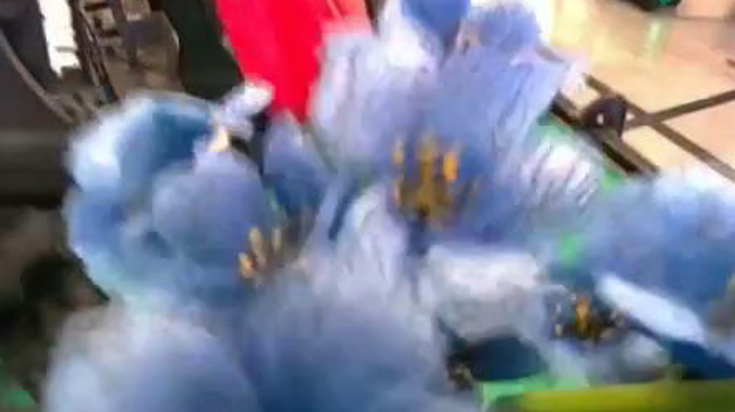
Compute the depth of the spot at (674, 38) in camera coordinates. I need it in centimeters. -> 287.2 cm
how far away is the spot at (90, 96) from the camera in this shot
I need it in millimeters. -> 322 mm
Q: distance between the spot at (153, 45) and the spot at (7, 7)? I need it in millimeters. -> 2645 mm
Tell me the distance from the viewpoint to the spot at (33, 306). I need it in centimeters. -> 28.5 cm
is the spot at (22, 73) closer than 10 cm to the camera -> no
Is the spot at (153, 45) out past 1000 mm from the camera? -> yes
